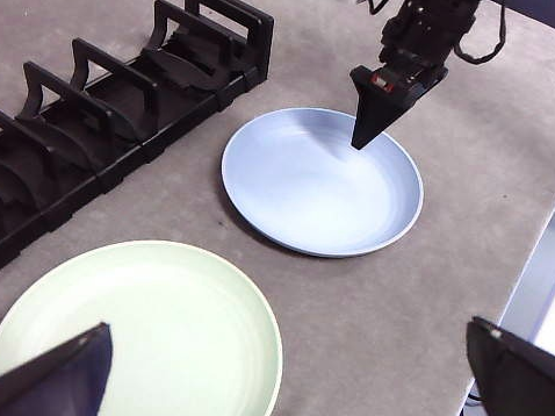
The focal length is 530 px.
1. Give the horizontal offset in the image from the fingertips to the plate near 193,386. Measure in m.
left: 0.072
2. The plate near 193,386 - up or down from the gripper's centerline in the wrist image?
down
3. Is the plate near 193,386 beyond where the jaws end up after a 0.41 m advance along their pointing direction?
No.
